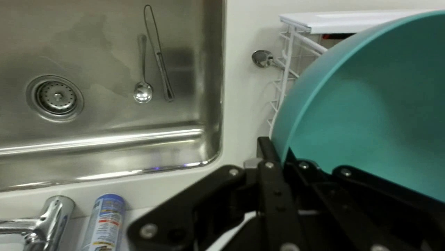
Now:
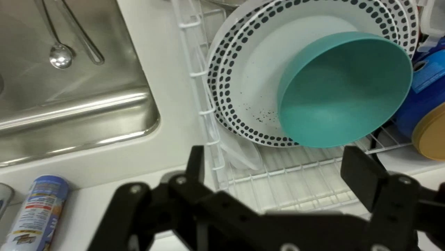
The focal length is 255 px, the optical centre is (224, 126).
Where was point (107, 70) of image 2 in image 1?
[173, 108]
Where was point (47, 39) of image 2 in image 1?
[135, 77]
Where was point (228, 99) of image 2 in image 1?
hidden
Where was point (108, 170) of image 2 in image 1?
[164, 194]
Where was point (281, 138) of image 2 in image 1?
hidden
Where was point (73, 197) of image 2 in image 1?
[128, 216]
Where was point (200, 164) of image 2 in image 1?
on the gripper
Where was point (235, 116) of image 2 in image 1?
hidden
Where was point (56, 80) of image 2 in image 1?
[128, 110]
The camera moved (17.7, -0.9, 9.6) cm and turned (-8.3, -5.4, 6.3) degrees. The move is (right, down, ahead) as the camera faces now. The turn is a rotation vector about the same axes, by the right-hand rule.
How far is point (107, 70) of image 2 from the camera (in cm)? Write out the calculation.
Same point in image 1: (173, 108)
Lens distortion: small
Without the rotation = (173, 108) rotated by (8.3, 5.4, -6.3) degrees = (193, 75)
Parallax in x = 193 - 107 = 86 px
Pixels from centre = 193 - 224 = -31 px
Depth = (focal length × move right - pixels from centre × move ahead) / parallax = (255 × 17.7 - (-31) × 9.6) / 86 = (4513.5 - (-297.6)) / 86 = 4811.1 / 86 = 55.9 cm
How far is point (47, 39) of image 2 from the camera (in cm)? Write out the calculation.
Same point in image 1: (135, 77)
Lens distortion: small
Without the rotation = (135, 77) rotated by (8.3, 5.4, -6.3) degrees = (152, 48)
Parallax in x = 152 - 47 = 105 px
Pixels from centre = 152 - 224 = -72 px
Depth = (focal length × move right - pixels from centre × move ahead) / parallax = (255 × 17.7 - (-72) × 9.6) / 105 = (4513.5 - (-691.2)) / 105 = 5204.7 / 105 = 49.6 cm
